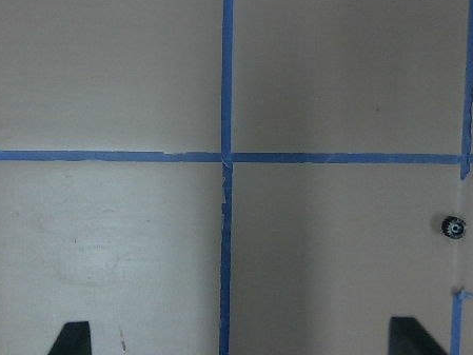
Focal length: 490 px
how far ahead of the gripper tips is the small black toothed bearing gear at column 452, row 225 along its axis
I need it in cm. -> 33.0
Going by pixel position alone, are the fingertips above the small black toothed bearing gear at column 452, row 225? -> no
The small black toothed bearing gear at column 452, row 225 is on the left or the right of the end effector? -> right
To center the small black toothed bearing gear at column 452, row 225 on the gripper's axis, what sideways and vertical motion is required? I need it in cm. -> right by 24.1, down by 5.2
